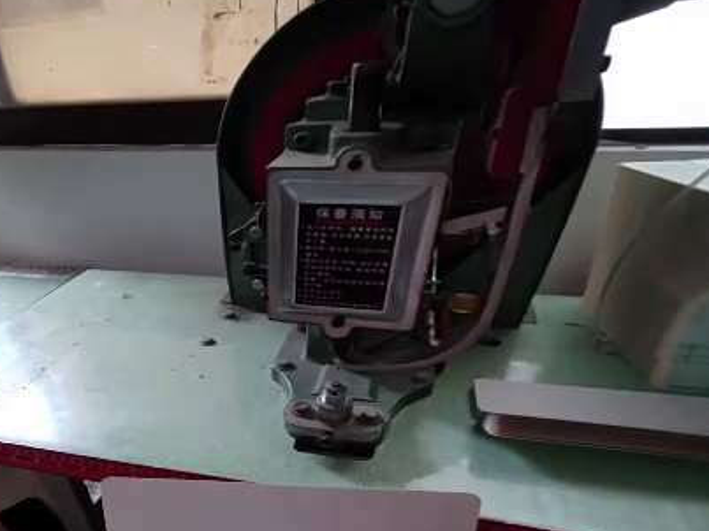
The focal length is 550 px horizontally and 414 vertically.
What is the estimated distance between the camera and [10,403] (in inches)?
19.47

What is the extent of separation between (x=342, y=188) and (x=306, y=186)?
0.021 m

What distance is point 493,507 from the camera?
42.5 centimetres

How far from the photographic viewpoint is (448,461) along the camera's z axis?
0.475 metres

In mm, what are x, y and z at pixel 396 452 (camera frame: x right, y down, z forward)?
(40, 220, 481)

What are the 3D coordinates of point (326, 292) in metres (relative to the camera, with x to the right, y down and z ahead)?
(-0.019, 0.023, 0.364)

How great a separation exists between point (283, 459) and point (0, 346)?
43.5 cm

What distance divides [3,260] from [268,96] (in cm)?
77.3

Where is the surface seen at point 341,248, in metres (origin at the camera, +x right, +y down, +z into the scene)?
(-0.010, -0.013, 0.348)

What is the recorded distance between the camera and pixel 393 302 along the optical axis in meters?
0.366

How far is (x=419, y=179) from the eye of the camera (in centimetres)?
33.6

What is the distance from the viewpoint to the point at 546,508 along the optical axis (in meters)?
0.428

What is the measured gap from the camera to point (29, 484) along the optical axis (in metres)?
0.875

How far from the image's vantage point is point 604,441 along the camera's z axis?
462 millimetres

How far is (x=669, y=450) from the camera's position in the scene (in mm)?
471
